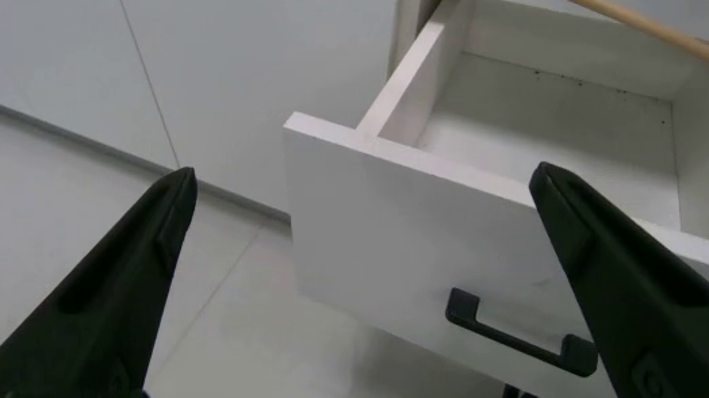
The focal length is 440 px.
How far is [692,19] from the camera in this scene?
36.5 cm

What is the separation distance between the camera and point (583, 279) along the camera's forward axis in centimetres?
11.0

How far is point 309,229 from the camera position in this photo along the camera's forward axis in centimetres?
34.4

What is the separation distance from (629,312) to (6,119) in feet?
4.118

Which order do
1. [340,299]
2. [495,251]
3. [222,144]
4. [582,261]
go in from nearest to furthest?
[582,261], [495,251], [340,299], [222,144]

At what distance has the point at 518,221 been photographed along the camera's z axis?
25.8cm

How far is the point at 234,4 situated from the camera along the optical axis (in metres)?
0.514

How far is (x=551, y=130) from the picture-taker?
1.810ft

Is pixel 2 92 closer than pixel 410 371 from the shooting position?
No

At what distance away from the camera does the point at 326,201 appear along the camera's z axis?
0.312 meters

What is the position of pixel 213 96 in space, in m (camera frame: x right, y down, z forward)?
(-0.204, -0.147, 0.630)

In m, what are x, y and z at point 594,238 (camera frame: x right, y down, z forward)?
(0.056, 0.009, 0.104)

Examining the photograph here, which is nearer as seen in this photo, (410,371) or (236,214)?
(410,371)

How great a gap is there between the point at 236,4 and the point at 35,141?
0.718 meters

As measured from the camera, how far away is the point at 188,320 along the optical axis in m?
0.711

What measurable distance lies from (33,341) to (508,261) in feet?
0.869

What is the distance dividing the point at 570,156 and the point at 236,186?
19.97 inches

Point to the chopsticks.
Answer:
(636,15)
